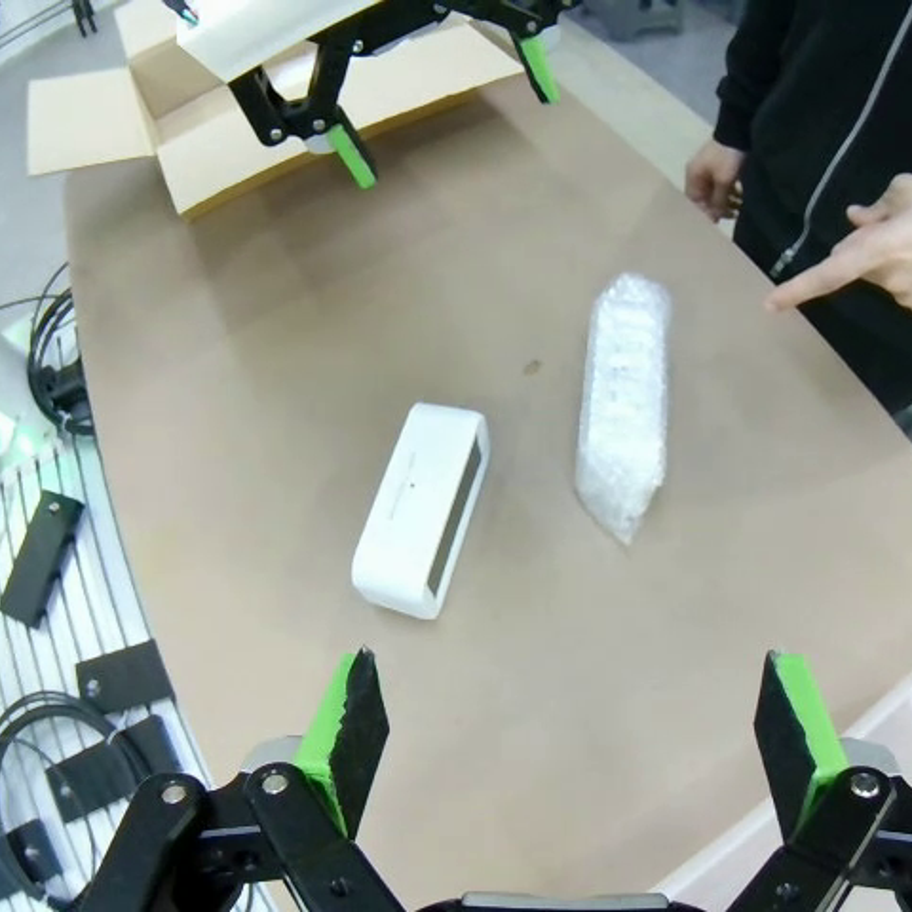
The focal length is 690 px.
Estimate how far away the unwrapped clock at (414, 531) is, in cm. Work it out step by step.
Actual span ~ 13.8 cm
Opposite edges: (388, 609), (456, 407)
Span in pixels = sqrt((456 - 388)**2 + (609 - 407)**2) = 213 px
Depth = focal length * actual span / span in pixels = 690 * 13.8 / 213 = 44.7 cm
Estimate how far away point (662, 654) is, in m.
0.454
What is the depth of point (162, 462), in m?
0.514
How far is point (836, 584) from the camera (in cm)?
47.4
